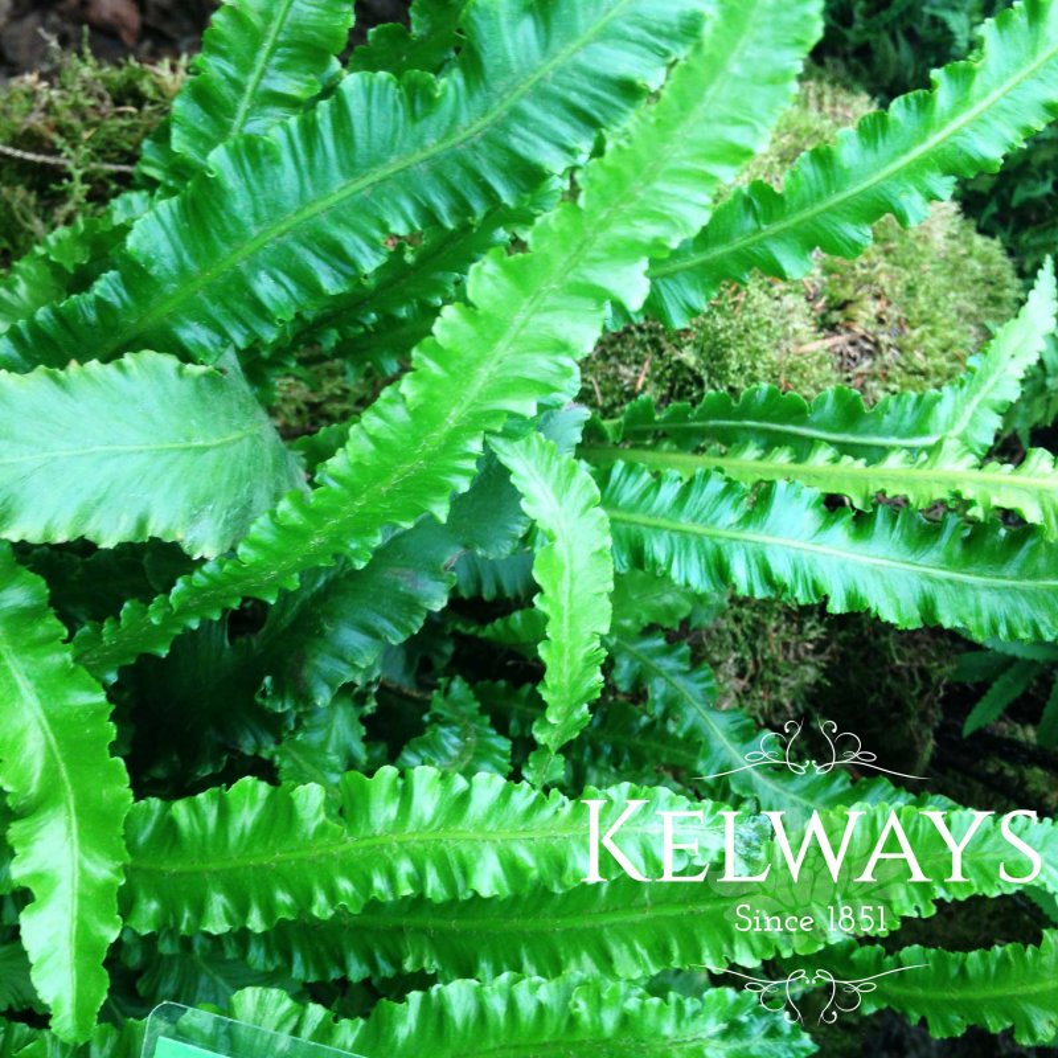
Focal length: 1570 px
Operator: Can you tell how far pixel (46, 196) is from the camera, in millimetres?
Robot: 870 millimetres
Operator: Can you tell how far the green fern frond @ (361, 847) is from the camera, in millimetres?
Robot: 661 millimetres
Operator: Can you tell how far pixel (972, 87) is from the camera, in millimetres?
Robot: 710 millimetres
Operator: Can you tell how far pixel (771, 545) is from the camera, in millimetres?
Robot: 754 millimetres
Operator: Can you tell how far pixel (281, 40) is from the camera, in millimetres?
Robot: 713 millimetres
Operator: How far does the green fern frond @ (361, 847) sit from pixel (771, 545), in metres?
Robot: 0.244 metres
